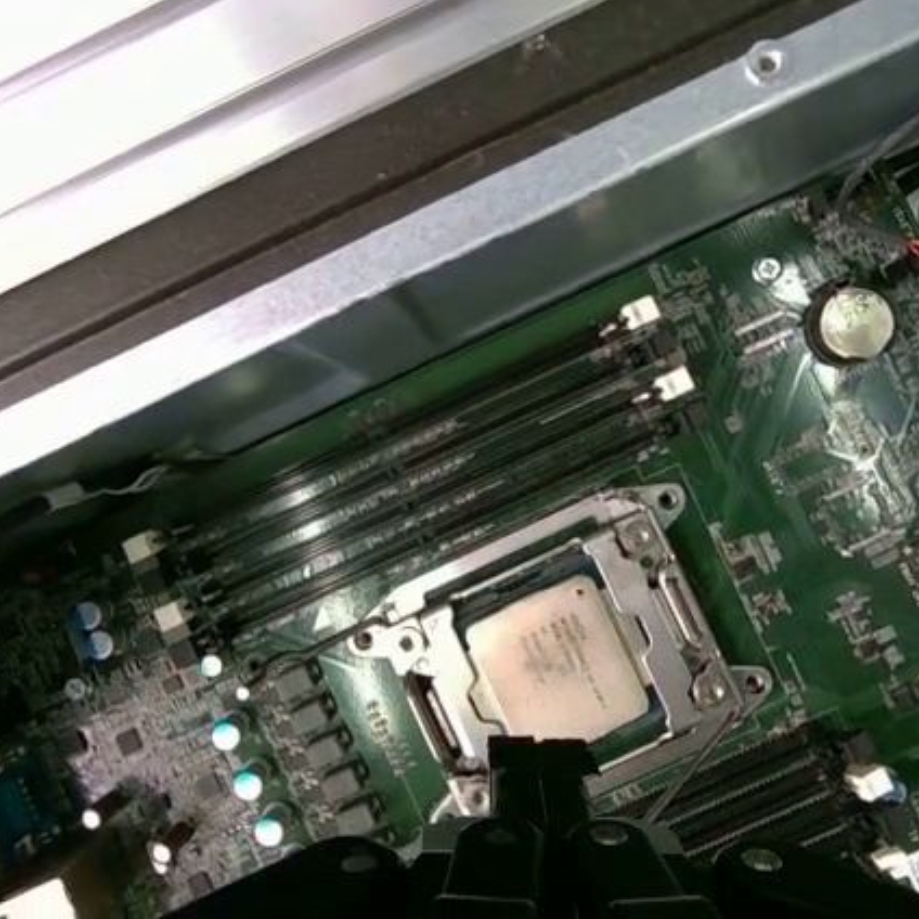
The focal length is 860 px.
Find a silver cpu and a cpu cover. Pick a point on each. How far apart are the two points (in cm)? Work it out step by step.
Silver cpu: at (555, 653), depth ≈ 23.2 cm
Cpu cover: at (664, 584), depth ≈ 23.2 cm
Gap across the image ≈ 3.5 cm
Depth gap = 23.2 - 23.2 = 0.0 cm
Straight-line distance = √(gap across the image² + depth gap²) = √(3.5² + 0.0²) = 3.5 cm
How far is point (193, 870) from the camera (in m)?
0.244
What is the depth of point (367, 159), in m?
0.094
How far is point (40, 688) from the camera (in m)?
0.248
